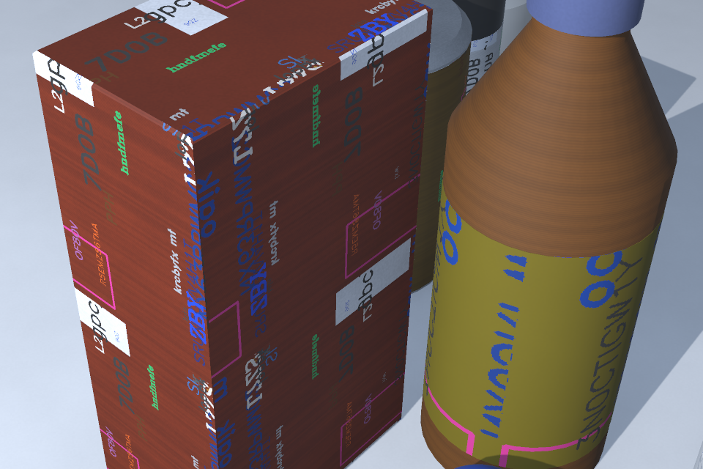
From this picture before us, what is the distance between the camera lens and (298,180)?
0.280 metres

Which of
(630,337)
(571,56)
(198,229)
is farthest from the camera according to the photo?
(630,337)

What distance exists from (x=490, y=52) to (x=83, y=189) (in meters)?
0.220

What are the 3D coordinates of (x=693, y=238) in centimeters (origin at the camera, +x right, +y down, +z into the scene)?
(14.7, 0.2, 48.0)

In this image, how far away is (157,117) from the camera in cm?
24.9

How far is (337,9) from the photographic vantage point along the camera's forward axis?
291 millimetres

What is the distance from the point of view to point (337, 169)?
292 mm

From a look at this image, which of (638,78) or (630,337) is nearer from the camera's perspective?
(638,78)

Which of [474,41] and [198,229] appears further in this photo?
[474,41]

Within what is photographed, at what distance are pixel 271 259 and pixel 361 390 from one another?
0.295 feet

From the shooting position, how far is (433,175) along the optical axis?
41.0 cm

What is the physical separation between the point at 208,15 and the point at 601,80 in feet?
0.337

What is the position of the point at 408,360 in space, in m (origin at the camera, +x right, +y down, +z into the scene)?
(0.022, 0.047, 0.419)

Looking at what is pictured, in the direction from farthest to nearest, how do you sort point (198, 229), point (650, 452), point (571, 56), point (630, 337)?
point (650, 452), point (630, 337), point (571, 56), point (198, 229)

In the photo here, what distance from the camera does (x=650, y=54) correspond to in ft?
1.973

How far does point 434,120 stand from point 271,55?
13.1 cm

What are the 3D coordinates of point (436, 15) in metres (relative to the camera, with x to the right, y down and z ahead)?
(0.030, -0.078, 0.400)

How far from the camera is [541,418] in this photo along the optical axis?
0.346 m

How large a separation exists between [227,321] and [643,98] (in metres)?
0.124

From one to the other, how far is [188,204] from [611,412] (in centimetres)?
17.9

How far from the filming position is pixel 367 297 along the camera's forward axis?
1.104ft

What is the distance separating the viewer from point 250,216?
271 mm
